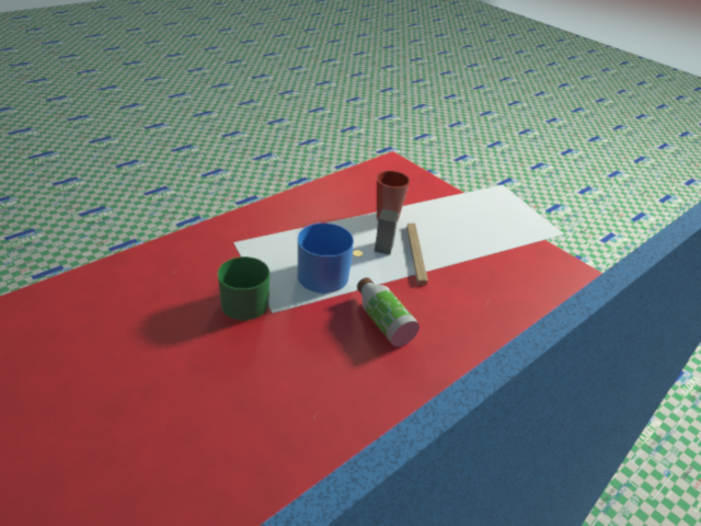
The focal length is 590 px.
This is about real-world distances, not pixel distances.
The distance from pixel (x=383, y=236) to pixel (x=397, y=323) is 9.5 inches.
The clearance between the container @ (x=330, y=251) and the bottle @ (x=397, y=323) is 1.2 inches.
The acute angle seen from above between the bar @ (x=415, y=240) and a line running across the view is 88°.
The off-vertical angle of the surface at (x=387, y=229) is 1°.
